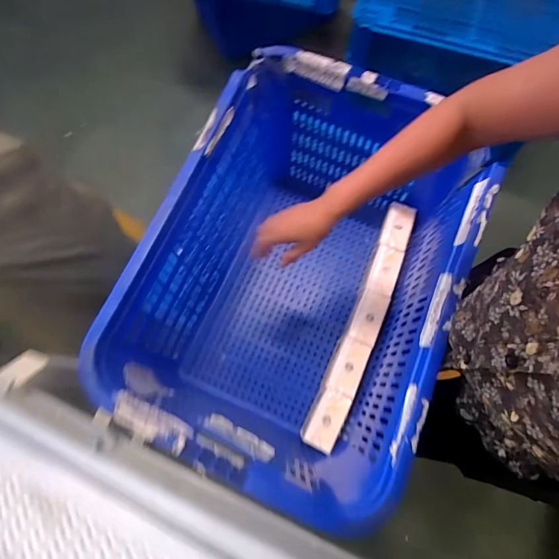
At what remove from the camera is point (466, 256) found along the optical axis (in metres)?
0.580

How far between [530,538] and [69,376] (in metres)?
1.452

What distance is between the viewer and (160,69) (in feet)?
6.052

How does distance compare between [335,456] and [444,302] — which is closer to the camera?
[444,302]

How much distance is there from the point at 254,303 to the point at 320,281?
0.576 ft

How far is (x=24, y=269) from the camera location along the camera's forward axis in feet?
2.423

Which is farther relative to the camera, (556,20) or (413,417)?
(556,20)

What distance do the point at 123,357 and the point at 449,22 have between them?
4.529ft

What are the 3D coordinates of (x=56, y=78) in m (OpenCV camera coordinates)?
(-1.080, -0.971, 1.787)

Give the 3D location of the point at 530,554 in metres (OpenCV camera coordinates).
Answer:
(0.789, 0.862, 1.159)

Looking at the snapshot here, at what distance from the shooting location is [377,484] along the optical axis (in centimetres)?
51.4

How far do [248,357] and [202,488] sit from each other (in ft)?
1.311

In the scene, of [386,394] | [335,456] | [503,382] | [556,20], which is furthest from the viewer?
[556,20]

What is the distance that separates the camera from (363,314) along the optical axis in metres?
0.821

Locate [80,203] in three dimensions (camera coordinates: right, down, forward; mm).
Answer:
(-565, -215, 1047)

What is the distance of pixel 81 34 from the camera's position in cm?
162.8

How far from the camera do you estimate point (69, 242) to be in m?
0.918

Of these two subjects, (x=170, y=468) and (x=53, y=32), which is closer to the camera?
(x=170, y=468)

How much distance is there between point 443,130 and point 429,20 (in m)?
1.024

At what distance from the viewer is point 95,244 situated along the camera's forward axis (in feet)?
3.377

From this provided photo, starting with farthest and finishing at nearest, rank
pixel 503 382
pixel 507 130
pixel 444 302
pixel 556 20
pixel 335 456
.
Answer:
1. pixel 556 20
2. pixel 335 456
3. pixel 444 302
4. pixel 507 130
5. pixel 503 382

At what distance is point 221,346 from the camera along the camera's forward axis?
0.892 metres

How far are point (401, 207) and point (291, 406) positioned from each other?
546 mm
